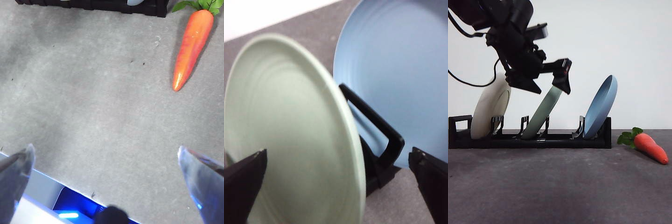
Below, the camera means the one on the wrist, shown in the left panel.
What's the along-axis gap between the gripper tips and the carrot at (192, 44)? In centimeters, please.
24.2 centimeters
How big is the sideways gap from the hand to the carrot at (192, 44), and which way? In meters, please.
Right by 0.137 meters
